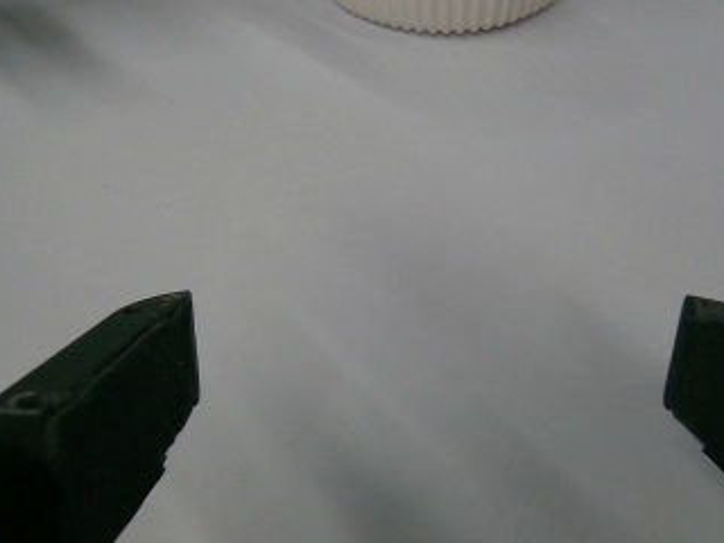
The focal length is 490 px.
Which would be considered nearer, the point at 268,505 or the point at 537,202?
the point at 268,505

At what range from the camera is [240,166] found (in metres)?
0.207

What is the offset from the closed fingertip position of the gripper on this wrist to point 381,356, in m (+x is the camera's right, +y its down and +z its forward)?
(-0.008, 0.019, 0.033)

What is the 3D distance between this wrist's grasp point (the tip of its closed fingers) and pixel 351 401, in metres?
0.043

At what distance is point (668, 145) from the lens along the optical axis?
0.185m

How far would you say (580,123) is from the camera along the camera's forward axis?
0.652 feet

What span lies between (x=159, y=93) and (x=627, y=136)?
0.716ft

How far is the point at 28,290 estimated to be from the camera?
0.586ft

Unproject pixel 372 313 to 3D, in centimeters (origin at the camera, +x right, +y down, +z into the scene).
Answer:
(0.3, 1.3, 15.5)

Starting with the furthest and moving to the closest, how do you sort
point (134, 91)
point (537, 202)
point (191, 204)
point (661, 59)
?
point (134, 91) > point (661, 59) > point (191, 204) > point (537, 202)

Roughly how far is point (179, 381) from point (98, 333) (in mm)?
16

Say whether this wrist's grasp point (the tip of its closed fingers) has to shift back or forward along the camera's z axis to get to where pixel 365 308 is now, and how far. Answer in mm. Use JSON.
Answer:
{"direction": "forward", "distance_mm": 44}

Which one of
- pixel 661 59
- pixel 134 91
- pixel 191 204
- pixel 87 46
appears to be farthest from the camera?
pixel 87 46

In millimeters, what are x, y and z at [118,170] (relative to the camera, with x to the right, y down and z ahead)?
(-104, -43, 215)

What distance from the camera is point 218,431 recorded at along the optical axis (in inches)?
5.42

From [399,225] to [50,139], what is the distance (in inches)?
6.97

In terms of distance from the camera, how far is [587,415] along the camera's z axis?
0.126 meters

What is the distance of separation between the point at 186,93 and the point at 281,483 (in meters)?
0.198

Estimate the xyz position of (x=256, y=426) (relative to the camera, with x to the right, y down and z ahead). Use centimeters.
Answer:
(-2.9, 4.3, 13.7)

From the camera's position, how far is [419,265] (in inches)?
6.45

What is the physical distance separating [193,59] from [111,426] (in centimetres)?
24.9

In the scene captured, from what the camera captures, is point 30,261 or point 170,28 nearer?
point 30,261

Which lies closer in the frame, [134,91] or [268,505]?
[268,505]

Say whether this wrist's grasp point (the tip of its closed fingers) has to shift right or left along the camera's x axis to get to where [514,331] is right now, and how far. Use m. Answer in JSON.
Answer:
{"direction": "right", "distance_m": 0.032}

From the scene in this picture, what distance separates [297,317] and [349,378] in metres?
0.028

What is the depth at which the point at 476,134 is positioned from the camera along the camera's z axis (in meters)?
0.202

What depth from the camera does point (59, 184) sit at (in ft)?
0.702
